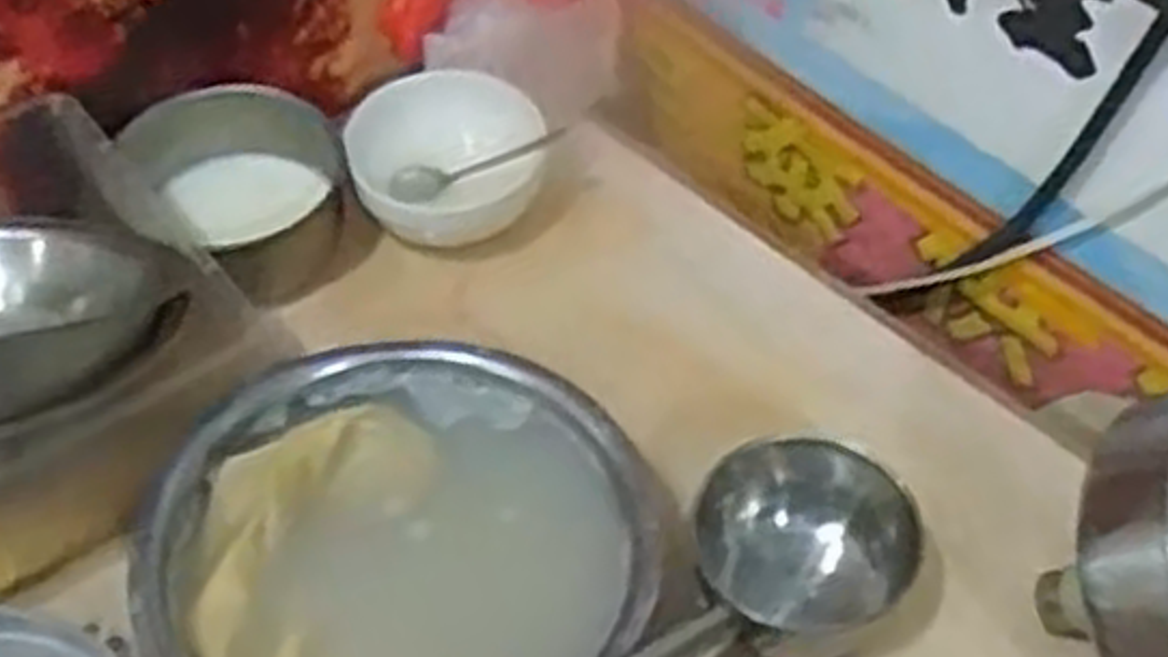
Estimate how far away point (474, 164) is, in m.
1.206
